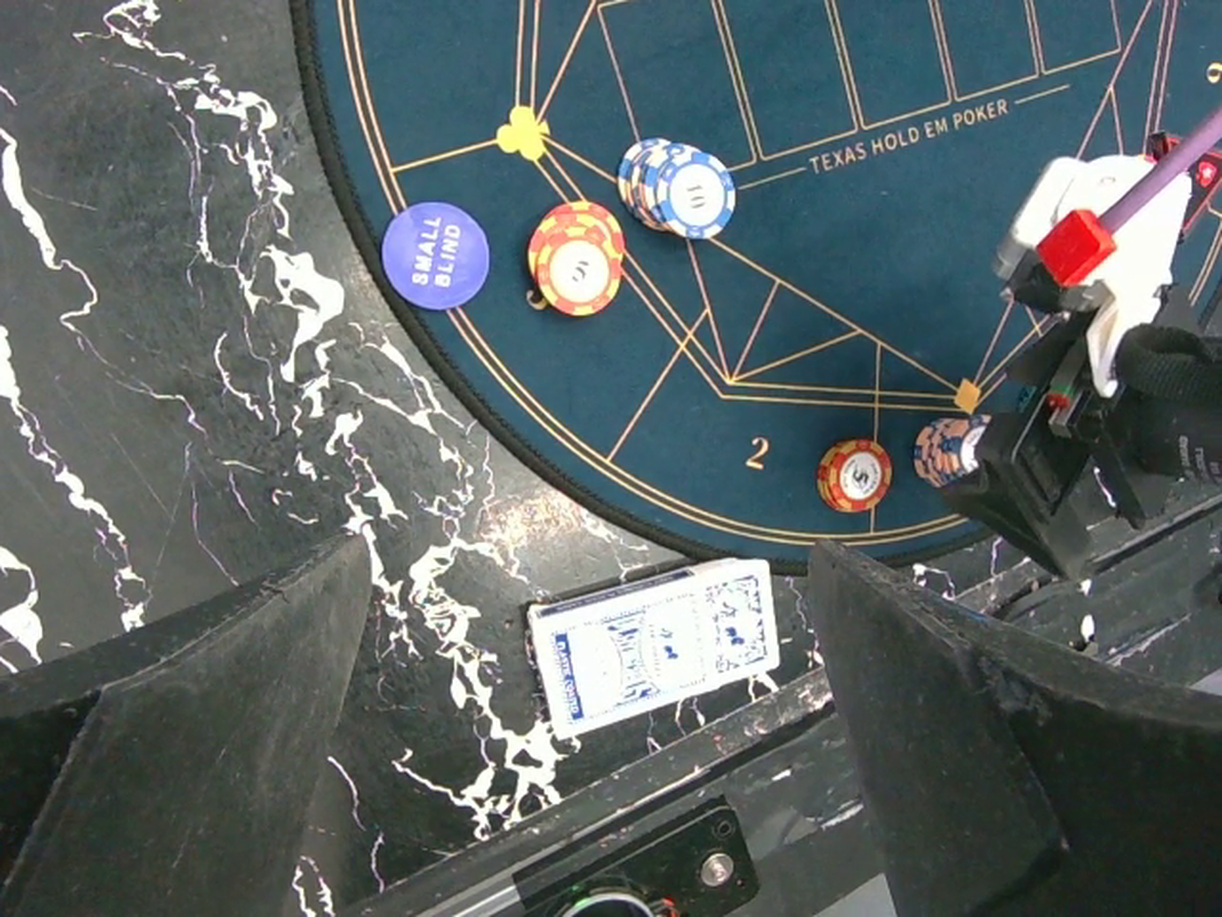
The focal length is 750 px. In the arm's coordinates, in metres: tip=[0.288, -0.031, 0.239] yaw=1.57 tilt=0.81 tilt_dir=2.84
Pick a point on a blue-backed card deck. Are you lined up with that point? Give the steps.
Blue-backed card deck: at (625, 650)
Going straight down, the gripper lands at: (452, 453)
Gap right in the picture ~ 0.083 m
Gap up in the picture ~ -0.100 m
Picture right, in the arm's axes = (cos(yaw), sin(yaw)) = (cos(1.57), sin(1.57)) = (0.001, 1.000)
Picture up, in the arm's axes = (-sin(yaw), cos(yaw)) = (-1.000, 0.001)
Move = gap right * picture right + gap up * picture up = 0.083 * (0.001, 1.000) + (-0.100) * (-1.000, 0.001) = (0.100, 0.083) m
Goal = tip + move = (0.288, -0.031) + (0.100, 0.083) = (0.388, 0.052) m
Length of the move = sqrt(0.100**2 + 0.083**2) = 0.130 m
Lined up (within 0.02 m)? 0.130 >= 0.02, so no
